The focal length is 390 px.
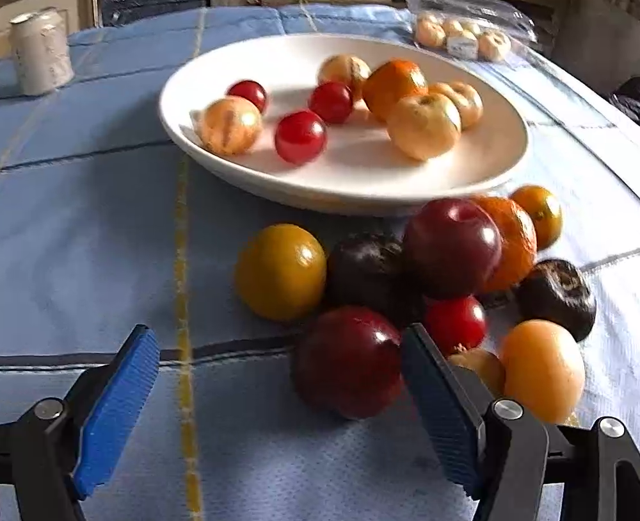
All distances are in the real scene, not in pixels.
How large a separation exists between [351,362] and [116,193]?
0.18 metres

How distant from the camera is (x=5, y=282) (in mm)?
160

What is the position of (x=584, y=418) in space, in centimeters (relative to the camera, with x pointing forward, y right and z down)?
(13.9, 12.1, 7.3)

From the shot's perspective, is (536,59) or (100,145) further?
(536,59)

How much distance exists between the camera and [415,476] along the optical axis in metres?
0.12

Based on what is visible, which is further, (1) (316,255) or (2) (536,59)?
(2) (536,59)

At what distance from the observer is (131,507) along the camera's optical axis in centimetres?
10.6

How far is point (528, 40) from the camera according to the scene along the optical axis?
407mm

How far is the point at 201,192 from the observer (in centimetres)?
21.9

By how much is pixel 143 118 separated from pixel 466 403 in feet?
0.98

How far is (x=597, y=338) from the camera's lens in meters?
0.17

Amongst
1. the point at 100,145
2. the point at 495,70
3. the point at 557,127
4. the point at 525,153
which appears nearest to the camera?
the point at 525,153

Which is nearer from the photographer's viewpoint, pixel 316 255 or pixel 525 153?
pixel 316 255

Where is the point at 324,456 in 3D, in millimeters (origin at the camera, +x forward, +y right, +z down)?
(129, 3, 70)

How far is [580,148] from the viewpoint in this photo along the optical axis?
0.994ft

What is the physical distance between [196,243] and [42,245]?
9.2 cm

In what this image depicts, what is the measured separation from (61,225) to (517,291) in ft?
0.81

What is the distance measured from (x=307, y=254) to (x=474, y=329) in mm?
73

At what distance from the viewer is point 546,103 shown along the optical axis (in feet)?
1.19

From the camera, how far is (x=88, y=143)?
25.0 cm

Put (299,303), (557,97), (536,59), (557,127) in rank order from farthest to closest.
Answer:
1. (536,59)
2. (557,97)
3. (557,127)
4. (299,303)

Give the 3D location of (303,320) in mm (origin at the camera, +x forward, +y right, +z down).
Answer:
(166, -7, 25)

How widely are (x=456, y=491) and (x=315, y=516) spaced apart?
52 mm
